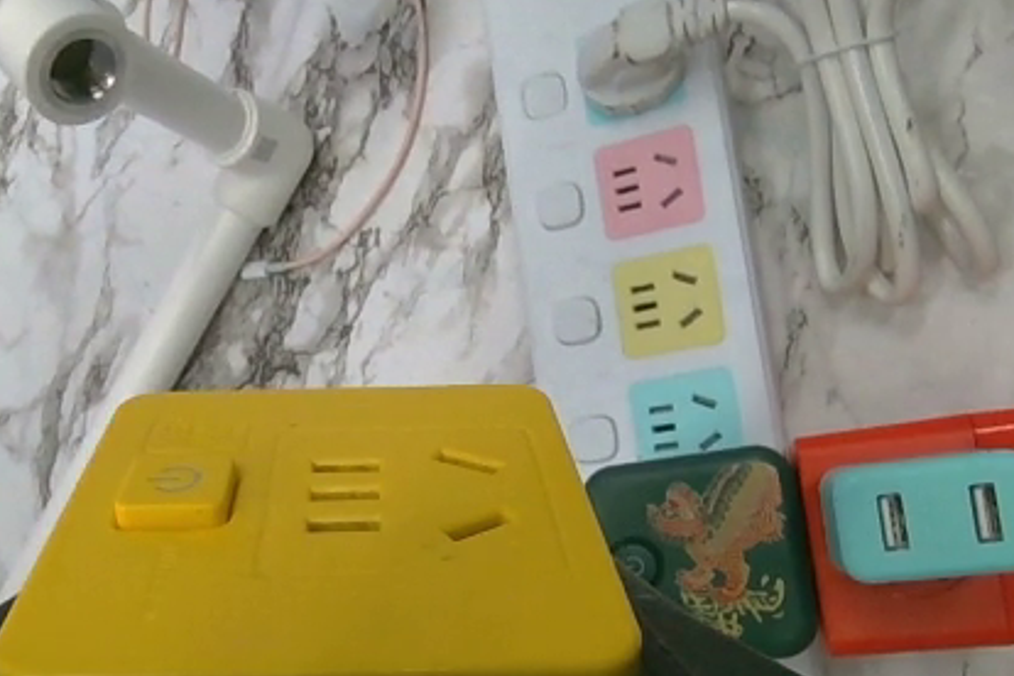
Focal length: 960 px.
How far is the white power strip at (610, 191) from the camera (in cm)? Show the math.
True span: about 7.7 cm
Edges: (512, 208), (736, 170)
Span in pixels = sqrt((736 - 512)^2 + (208 - 170)^2) = 227 px
Depth = focal length * true span / span in pixels = 960 * 7.7 / 227 = 32.6 cm
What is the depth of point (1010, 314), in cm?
29.9
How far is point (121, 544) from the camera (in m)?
0.098
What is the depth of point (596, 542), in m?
0.099
